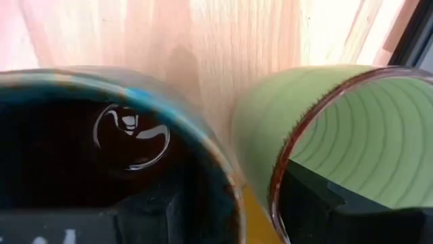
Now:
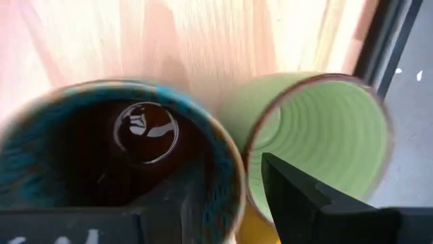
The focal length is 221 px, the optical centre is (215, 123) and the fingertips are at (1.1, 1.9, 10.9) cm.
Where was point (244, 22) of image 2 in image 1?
[270, 15]
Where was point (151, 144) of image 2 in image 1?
[140, 146]
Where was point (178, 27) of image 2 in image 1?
[195, 15]
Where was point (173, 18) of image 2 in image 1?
[189, 3]
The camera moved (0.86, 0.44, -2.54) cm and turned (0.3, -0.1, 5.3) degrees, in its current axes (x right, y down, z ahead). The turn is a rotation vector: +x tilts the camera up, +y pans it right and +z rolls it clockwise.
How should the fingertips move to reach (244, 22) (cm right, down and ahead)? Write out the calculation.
Match in image 1: (270, 15)
Lens distortion: small
Corrected for the turn = (270, 15) rotated by (-0.3, 0.1, -5.3) degrees = (260, 12)
Shift in x = 260 - 244 = 16 px
Pixels from centre = 260 - 215 = 45 px
Depth = (focal length · move right - pixels from centre · move ahead) / shift = (221 · 0.86 - 45 · (-2.54)) / 16 = (190.06 - (-114.3)) / 16 = 304.36 / 16 = 19.0 cm
Right of the camera = (x - centre x) · depth / focal length = (244 - 215) · 19.0 / 221 = 2.5 cm
Down from the camera = (y - centre y) · depth / focal length = (22 - 123) · 19.0 / 221 = -8.7 cm
From the fingertips = (right, down, depth) - fingertips = (2.5, -8.7, 19.0) - (1.1, 1.9, 10.9) = (1.4, -10.6, 8.1) cm
Would the fingertips close on that exact spot? no
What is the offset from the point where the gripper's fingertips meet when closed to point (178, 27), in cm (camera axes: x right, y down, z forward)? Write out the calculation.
Match in image 1: (195, 15)
Lens distortion: small
Corrected for the turn = (195, 15) rotated by (-0.3, 0.1, -5.3) degrees = (186, 19)
Shift in x = 186 - 178 = 8 px, too small to triangulate
Depth ≈ 17.9 cm
Right of the camera = (x - centre x) · depth / focal length = (178 - 215) · 17.9 / 221 = -3.0 cm
Down from the camera = (y - centre y) · depth / focal length = (27 - 123) · 17.9 / 221 = -7.8 cm
From the fingertips = (right, down, depth) - fingertips = (-3.0, -7.8, 17.9) - (1.1, 1.9, 10.9) = (-4.1, -9.7, 7.0) cm
Would the fingertips close on that exact spot? no
